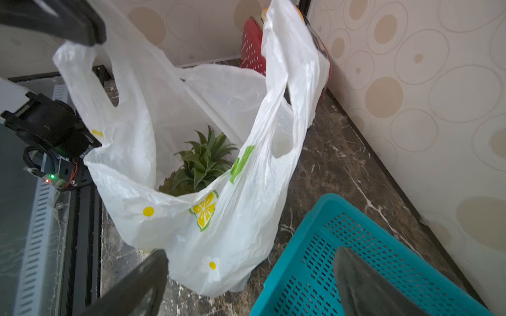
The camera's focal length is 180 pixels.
Input: Approach-axis distance from fingertips to the bag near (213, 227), please. I need it in centimeters. Roughly is fine.
Output: The bag is 11 centimetres ahead.
Input: Does the end effector need a leftward or rightward shift to align with the bag?
Output: For the bag, it's left.
